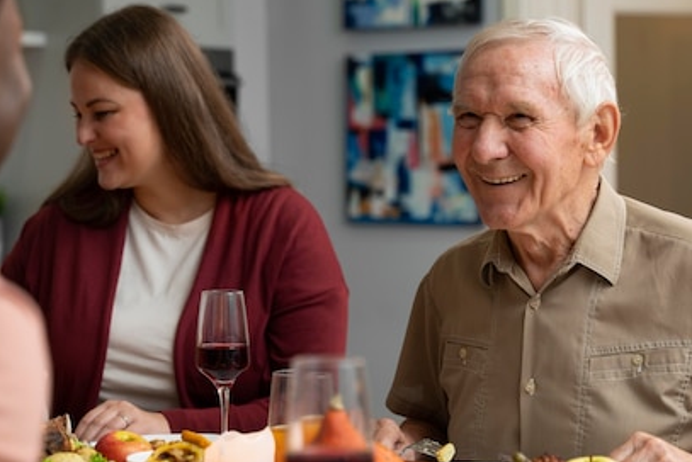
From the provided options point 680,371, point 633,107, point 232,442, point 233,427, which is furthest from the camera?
point 633,107

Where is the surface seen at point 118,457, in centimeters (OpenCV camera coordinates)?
(-31, 31, 201)

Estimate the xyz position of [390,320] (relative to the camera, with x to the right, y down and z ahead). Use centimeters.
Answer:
(15, 31, 513)

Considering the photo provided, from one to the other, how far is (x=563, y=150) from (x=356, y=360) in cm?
109

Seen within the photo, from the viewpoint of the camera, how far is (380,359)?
17.0 feet

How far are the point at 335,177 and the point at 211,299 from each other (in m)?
3.19

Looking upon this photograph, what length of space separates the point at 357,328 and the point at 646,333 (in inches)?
121

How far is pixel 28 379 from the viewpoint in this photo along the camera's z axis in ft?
2.77

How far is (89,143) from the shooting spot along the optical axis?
2.86m

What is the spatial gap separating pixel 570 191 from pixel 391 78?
9.43ft

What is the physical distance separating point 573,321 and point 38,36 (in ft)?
9.61

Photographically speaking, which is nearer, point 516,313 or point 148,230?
point 516,313

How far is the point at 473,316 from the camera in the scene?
233 centimetres

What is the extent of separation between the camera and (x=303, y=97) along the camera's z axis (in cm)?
538

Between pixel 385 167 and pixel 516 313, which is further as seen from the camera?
pixel 385 167

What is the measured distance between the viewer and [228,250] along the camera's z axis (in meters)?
2.82

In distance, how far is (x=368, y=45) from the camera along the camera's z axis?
520cm

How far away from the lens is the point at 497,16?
4878 millimetres

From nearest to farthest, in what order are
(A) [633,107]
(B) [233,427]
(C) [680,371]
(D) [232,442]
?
1. (D) [232,442]
2. (C) [680,371]
3. (B) [233,427]
4. (A) [633,107]

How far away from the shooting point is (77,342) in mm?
2800

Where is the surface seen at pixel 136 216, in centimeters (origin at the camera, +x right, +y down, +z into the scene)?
(-41, -3, 294)

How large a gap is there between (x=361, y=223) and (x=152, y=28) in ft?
7.92

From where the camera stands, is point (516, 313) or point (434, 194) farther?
point (434, 194)
